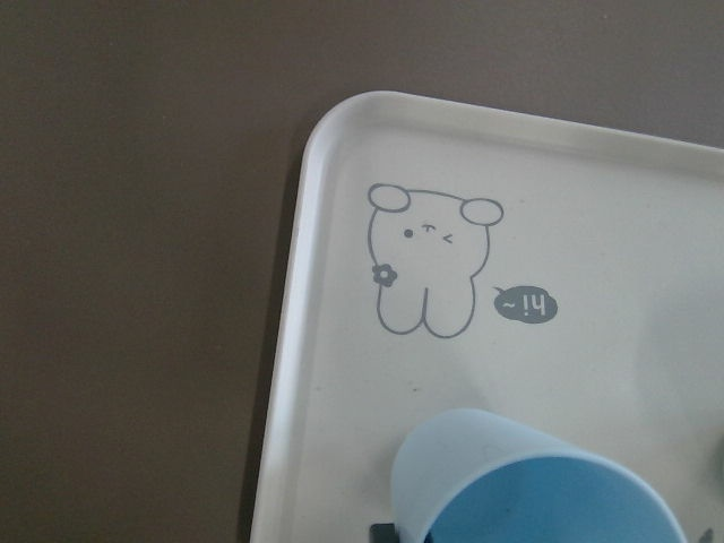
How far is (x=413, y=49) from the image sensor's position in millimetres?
235

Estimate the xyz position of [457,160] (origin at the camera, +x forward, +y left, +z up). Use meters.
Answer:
(0.231, -0.042, 0.050)

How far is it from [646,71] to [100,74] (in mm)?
245

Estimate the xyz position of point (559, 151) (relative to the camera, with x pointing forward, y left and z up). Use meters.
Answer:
(0.237, -0.088, 0.056)

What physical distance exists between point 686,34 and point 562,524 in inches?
9.13

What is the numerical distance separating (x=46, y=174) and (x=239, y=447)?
13.4 cm

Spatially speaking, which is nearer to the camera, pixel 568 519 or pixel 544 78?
pixel 568 519

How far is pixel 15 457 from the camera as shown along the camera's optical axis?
20.1cm

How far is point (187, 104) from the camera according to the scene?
0.724ft

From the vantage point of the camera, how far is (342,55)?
9.09 inches

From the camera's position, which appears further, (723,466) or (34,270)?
(723,466)

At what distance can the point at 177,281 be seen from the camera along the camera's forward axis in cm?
21.4

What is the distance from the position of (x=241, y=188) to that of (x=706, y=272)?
0.695 ft

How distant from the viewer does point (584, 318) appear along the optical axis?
231mm

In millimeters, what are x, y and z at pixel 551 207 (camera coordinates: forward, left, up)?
(234, -84, 30)

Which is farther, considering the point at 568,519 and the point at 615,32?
the point at 615,32

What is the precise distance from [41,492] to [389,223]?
173 millimetres

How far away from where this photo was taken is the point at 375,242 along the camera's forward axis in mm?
223

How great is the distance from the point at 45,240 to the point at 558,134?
0.220m

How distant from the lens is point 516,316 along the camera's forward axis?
0.228 meters

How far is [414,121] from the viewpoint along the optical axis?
0.228 meters
